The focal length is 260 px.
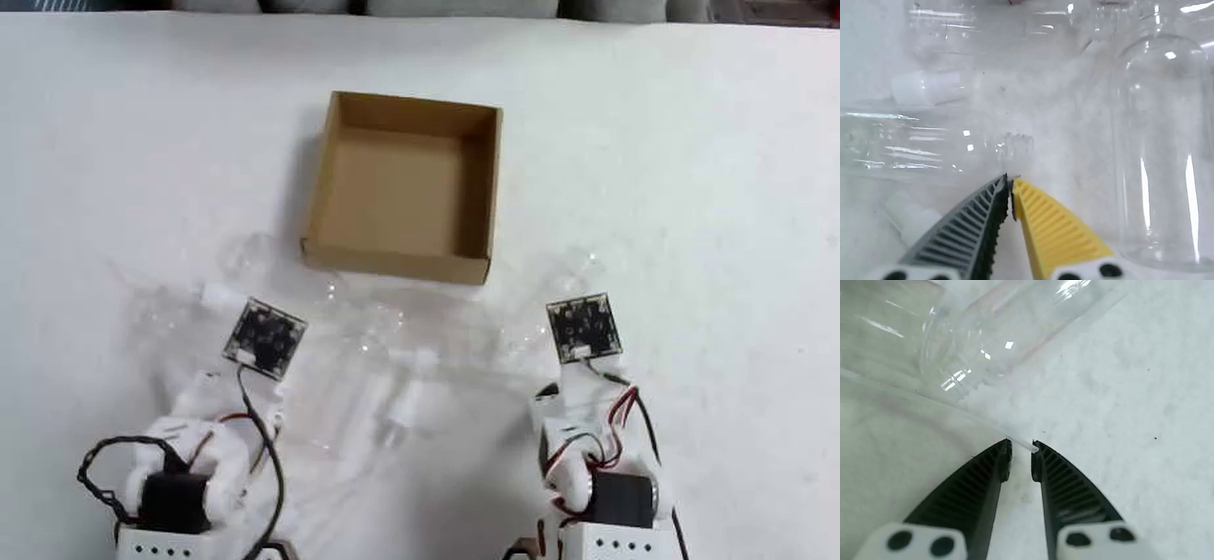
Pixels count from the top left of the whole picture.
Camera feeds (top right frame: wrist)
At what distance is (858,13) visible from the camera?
21.1 cm

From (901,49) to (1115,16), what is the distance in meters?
0.15

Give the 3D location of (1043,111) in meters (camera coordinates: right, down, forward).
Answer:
(0.010, -0.018, 0.162)

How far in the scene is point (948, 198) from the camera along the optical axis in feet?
0.51

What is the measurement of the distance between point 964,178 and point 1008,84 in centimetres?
6.5

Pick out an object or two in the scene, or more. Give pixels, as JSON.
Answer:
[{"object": "clear bottle", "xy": [916, 146]}]

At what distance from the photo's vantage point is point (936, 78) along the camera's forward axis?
176 mm

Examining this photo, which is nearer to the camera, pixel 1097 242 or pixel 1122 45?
pixel 1097 242

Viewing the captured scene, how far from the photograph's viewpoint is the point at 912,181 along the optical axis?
0.532ft

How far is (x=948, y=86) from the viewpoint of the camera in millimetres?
175

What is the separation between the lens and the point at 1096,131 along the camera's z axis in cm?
15.3

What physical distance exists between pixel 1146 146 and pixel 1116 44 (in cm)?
6.5

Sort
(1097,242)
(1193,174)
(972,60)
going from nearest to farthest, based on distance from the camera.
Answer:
(1097,242) < (1193,174) < (972,60)

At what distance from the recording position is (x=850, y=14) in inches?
8.40

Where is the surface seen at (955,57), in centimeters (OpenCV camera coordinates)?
(-5.0, -5.8, 18.1)

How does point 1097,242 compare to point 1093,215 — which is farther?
point 1093,215

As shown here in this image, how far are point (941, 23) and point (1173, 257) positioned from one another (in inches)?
8.05

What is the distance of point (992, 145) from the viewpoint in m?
0.16
